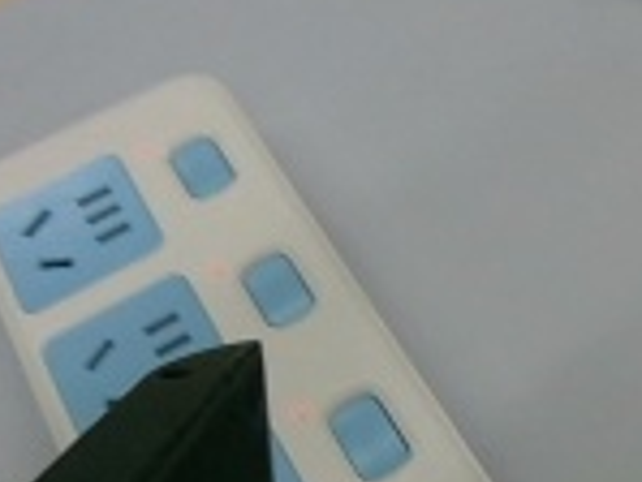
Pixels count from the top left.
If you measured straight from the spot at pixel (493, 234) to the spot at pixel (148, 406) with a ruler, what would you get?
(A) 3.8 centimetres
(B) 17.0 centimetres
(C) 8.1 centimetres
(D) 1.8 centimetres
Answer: B
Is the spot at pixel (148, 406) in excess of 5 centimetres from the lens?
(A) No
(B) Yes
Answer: B
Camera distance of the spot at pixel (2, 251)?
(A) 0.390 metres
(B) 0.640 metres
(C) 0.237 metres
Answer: C
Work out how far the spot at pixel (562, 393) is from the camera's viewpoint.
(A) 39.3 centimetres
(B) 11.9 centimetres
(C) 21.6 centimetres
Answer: C
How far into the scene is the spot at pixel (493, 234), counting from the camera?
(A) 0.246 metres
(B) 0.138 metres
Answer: A
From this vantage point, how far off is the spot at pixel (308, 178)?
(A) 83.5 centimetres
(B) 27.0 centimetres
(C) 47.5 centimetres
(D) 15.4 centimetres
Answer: B
